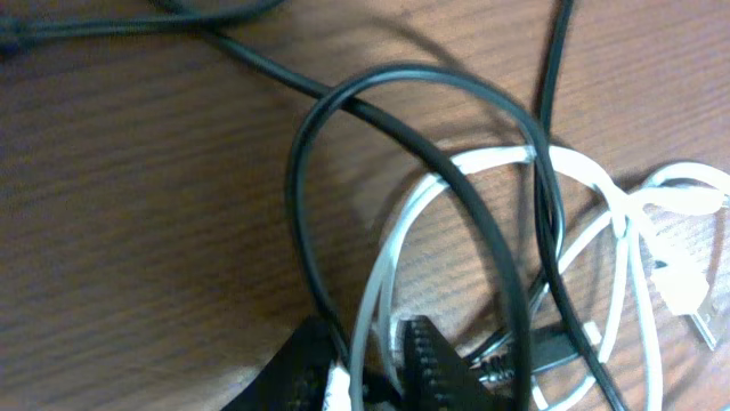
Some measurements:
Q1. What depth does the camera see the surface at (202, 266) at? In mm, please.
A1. approx. 92 millimetres

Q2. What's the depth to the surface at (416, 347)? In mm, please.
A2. approx. 83 millimetres

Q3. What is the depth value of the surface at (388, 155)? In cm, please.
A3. approx. 10.3 centimetres

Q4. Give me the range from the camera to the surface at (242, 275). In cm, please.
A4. approx. 9.5 centimetres

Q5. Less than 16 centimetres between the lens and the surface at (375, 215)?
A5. yep

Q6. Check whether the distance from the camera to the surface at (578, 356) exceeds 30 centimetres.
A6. nope

